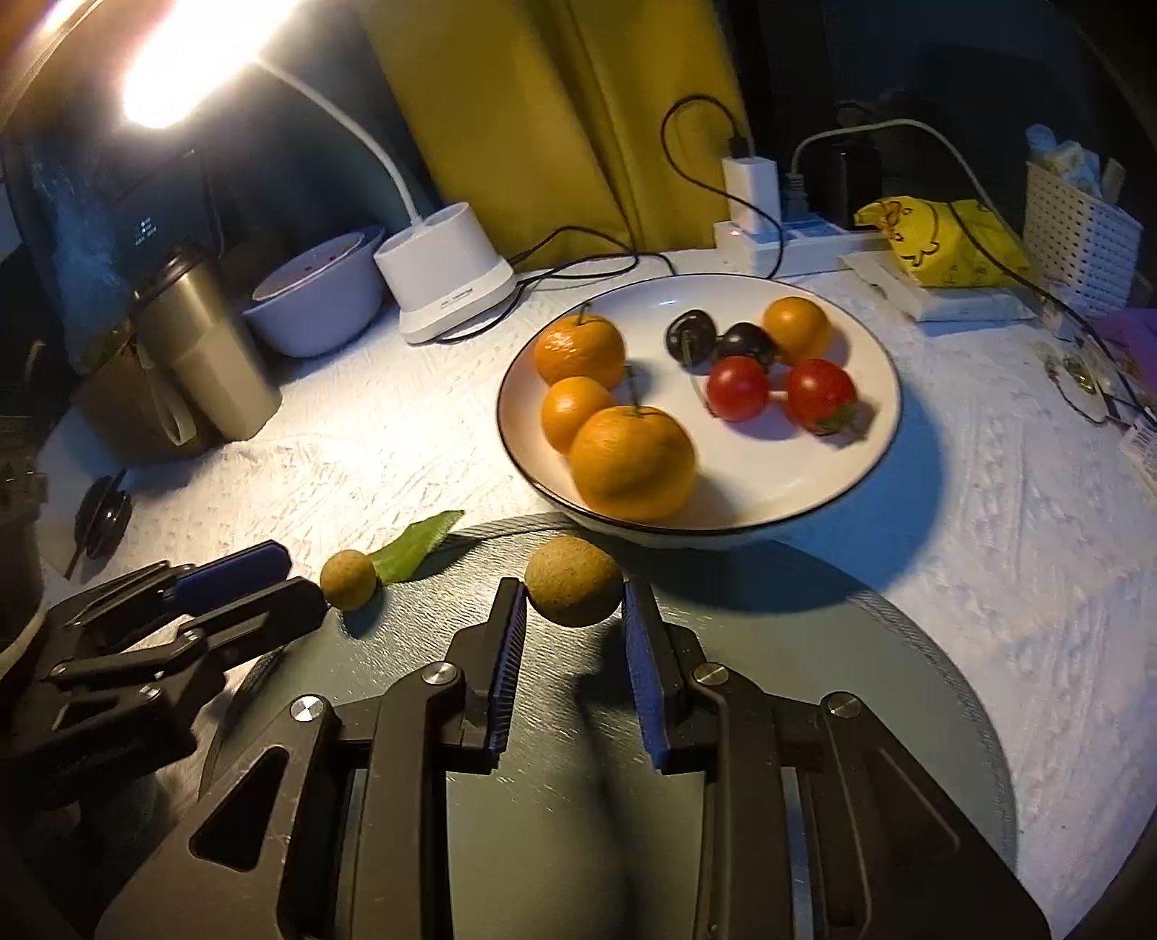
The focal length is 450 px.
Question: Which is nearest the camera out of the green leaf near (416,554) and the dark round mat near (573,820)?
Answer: That's the dark round mat.

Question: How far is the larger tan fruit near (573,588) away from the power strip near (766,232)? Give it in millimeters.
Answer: They're about 292 millimeters apart.

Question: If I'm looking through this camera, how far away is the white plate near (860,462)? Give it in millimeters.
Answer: 134 millimeters or so.

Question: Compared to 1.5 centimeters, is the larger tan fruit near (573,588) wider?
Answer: yes

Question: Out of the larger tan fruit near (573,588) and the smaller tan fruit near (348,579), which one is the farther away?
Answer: That's the smaller tan fruit.

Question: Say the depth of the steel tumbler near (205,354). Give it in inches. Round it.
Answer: 9 inches, roughly.

